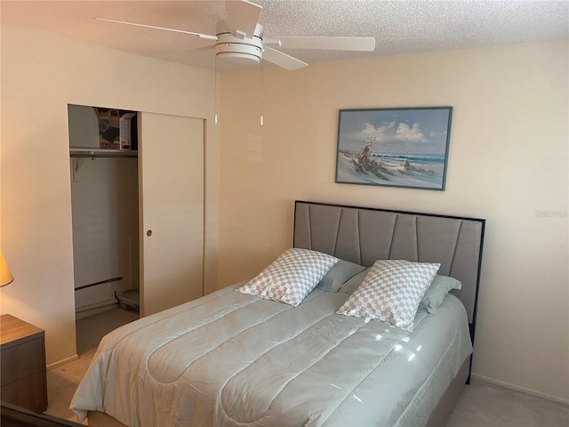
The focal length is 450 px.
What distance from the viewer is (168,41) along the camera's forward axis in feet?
9.98

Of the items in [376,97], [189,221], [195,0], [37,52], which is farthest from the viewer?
[189,221]

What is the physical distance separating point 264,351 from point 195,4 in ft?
5.86

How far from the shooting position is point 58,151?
308cm

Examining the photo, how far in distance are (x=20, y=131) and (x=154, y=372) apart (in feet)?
5.98

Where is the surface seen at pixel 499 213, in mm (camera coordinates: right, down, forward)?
(1466, -3, 3066)

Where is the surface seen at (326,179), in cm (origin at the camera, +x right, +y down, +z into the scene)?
(35, -29, 374)

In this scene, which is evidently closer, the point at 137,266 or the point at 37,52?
the point at 37,52

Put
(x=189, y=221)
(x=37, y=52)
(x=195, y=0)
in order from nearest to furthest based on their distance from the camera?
(x=195, y=0) < (x=37, y=52) < (x=189, y=221)

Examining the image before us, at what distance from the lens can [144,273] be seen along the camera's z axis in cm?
384

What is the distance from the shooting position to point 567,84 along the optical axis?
277cm

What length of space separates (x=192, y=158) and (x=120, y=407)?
2369 mm

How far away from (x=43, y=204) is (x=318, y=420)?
236 cm

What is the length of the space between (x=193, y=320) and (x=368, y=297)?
3.48ft

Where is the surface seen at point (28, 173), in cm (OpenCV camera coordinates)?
(-168, -26, 293)

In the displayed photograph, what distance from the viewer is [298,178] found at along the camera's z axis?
3.89 meters

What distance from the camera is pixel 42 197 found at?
9.93 feet

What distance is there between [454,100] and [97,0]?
233 centimetres

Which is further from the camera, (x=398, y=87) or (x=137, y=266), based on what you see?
(x=137, y=266)

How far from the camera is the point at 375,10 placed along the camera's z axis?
2277mm

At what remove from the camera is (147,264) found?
3.84 meters

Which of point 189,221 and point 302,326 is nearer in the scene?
point 302,326

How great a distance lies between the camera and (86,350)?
11.5 ft
